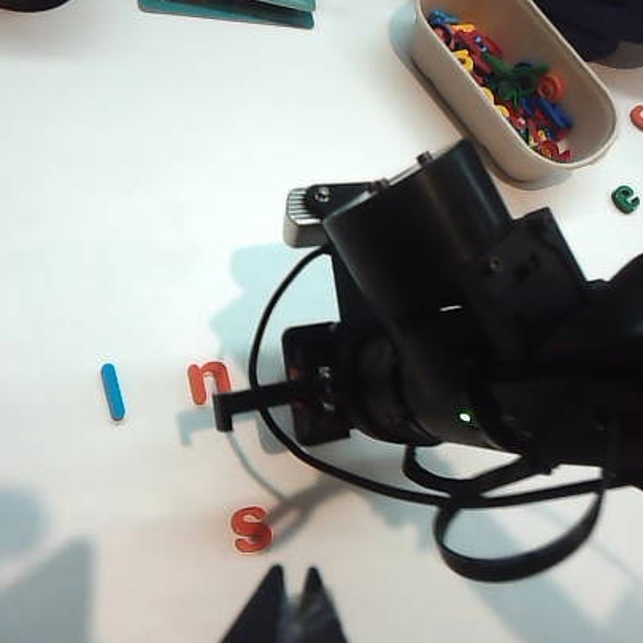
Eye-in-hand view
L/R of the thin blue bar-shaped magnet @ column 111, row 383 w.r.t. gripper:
left
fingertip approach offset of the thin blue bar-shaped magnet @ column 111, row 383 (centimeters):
26.0
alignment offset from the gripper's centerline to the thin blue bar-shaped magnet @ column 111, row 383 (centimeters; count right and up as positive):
(-13.1, -15.0)
